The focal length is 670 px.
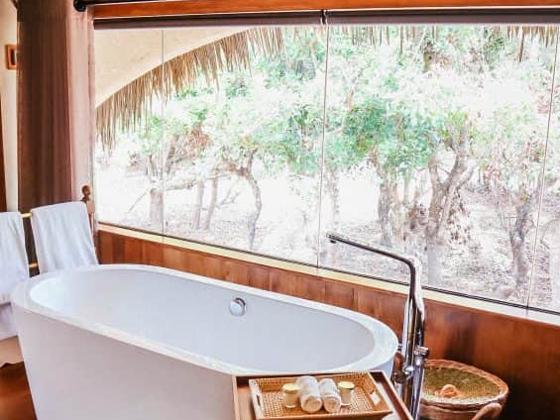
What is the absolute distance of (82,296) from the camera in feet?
11.4

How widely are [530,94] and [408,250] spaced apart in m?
1.02

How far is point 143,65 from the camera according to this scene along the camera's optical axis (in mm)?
4191

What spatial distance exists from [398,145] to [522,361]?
137cm

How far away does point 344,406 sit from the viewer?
183 cm

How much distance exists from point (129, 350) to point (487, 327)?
4.84 feet

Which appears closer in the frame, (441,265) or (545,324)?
(545,324)

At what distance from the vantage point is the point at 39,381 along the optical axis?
2.92 meters

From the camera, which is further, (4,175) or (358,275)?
(4,175)

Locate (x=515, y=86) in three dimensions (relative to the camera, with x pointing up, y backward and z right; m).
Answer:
(0.60, -3.27, 1.15)

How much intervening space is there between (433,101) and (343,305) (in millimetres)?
1171

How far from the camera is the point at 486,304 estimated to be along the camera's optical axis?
2892mm

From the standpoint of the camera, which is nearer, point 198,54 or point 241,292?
point 241,292

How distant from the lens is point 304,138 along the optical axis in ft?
12.1

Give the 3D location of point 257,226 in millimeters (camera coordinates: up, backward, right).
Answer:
(-99, -3985, -132)

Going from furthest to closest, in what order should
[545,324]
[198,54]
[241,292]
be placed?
[198,54] → [241,292] → [545,324]

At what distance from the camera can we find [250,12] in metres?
3.43

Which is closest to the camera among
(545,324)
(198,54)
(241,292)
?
(545,324)

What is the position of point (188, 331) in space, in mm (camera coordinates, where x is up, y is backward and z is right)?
(-615, -3391, -459)

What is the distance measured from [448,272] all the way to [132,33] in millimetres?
2361

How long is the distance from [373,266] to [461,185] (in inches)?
25.5

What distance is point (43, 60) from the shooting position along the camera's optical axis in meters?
4.02

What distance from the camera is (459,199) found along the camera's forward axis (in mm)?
3579
